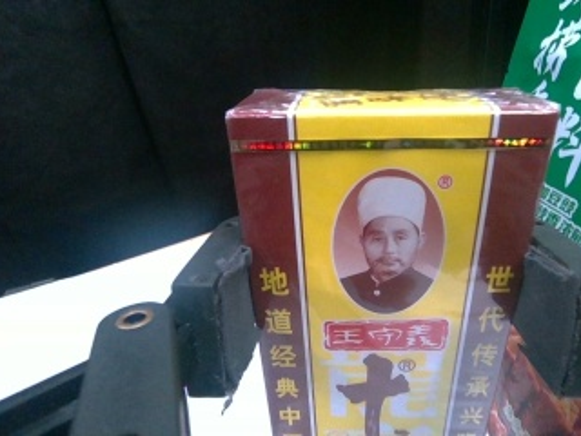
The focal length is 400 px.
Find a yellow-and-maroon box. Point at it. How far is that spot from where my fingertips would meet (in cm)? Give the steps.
Where the fingertips would meet: pixel (375, 240), depth ≈ 11.2 cm
Yellow-and-maroon box: pixel (389, 178), depth ≈ 7.8 cm
Ahead = object depth - fingertip depth = 7.8 - 11.2 = -3.4 cm
Right of the fingertips ≈ 0.0 cm
Down from the fingertips ≈ -1.4 cm
Distance = √(ahead² + right² + down²) = √((-3.4)² + 0.0² + (-1.4)²) = 3.7 cm
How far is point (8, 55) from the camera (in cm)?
81.5
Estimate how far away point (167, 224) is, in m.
1.161
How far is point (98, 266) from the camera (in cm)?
110.3
